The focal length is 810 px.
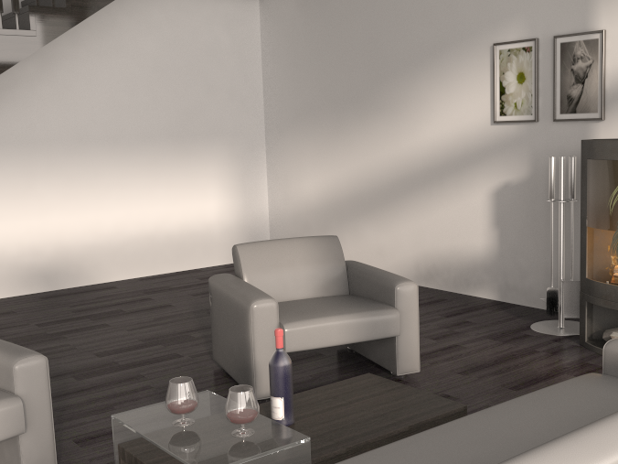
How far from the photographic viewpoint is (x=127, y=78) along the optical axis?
297 inches

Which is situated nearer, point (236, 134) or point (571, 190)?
point (571, 190)

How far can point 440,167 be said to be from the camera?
6484mm

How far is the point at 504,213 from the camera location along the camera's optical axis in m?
6.00

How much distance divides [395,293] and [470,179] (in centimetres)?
225

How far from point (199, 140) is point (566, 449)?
676 centimetres

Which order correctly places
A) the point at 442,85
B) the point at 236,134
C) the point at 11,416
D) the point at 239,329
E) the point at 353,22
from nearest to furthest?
the point at 11,416 < the point at 239,329 < the point at 442,85 < the point at 353,22 < the point at 236,134

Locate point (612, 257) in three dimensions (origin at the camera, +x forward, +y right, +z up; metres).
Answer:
(4.56, 1.74, -0.15)

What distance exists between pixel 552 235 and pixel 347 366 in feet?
5.32

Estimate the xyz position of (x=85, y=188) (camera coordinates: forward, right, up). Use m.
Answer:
(7.40, -2.00, 0.38)

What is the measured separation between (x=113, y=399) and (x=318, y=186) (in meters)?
3.96

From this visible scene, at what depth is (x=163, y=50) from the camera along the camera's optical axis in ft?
25.4

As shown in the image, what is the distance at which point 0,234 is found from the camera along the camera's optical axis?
699cm

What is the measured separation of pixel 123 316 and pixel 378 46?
3069mm

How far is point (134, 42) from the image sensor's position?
7.56 m

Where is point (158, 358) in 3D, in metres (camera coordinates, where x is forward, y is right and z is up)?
(4.98, -0.91, -0.77)

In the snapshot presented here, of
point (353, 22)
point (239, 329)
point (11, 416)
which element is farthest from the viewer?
point (353, 22)

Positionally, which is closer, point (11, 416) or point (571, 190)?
point (11, 416)

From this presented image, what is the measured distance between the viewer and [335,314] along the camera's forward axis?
4.11 metres

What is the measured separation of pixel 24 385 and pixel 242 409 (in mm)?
963

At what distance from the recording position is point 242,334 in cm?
409

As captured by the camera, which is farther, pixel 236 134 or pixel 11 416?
pixel 236 134

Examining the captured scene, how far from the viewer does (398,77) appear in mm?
6767
